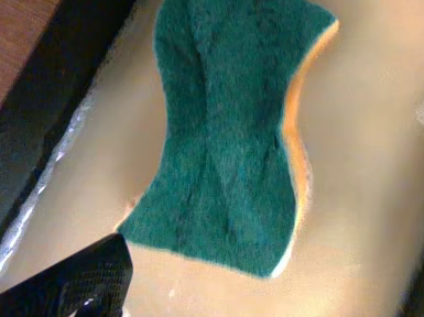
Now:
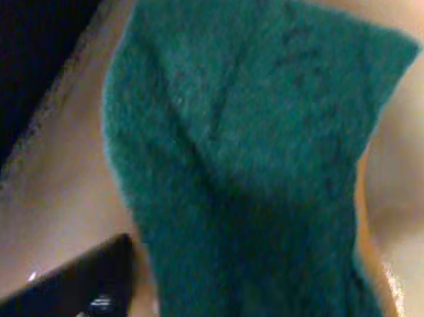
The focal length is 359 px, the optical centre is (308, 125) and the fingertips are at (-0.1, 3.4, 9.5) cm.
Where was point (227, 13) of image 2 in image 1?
out of view
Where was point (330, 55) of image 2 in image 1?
[280, 13]
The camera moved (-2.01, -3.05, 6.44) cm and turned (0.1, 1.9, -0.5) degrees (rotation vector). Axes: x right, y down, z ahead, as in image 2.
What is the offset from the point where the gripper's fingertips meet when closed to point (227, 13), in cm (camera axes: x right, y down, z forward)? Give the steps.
In image 1: out of view, so can't triangulate
Depth: about 11.1 cm
Right of the camera = (x - centre x) * depth / focal length = (227 - 308) * 11.1 / 359 = -2.5 cm
Down from the camera = (y - centre y) * depth / focal length = (13 - 125) * 11.1 / 359 = -3.5 cm
Offset = (right, down, depth) - fingertips = (-2.5, -3.5, 11.1) - (-0.1, 3.4, 9.5) = (-2.4, -6.9, 1.6) cm
If I closed now, would that point be between the fingertips? no
